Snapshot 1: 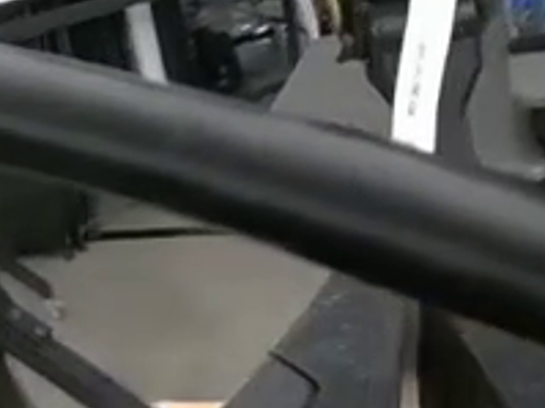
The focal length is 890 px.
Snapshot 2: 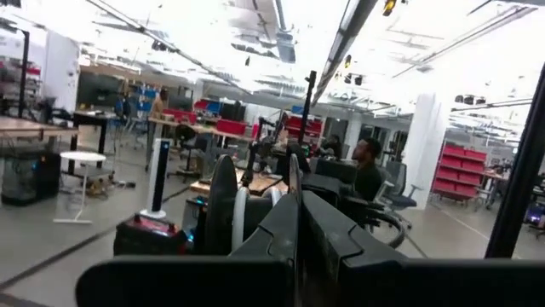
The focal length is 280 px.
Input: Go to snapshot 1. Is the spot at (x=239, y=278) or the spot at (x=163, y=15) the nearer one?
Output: the spot at (x=239, y=278)
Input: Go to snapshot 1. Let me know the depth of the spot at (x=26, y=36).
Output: about 8.9ft
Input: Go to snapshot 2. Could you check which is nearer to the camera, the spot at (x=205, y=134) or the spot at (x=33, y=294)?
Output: the spot at (x=33, y=294)
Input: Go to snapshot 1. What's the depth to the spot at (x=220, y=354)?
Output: about 7.6ft
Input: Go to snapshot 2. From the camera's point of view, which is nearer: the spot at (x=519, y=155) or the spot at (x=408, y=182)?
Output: the spot at (x=519, y=155)
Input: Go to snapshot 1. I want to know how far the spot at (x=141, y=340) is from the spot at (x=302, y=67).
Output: about 4.4ft
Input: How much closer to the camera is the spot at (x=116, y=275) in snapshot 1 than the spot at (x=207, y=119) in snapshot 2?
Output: 8.5ft
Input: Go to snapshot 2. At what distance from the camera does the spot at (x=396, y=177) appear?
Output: about 16.4ft
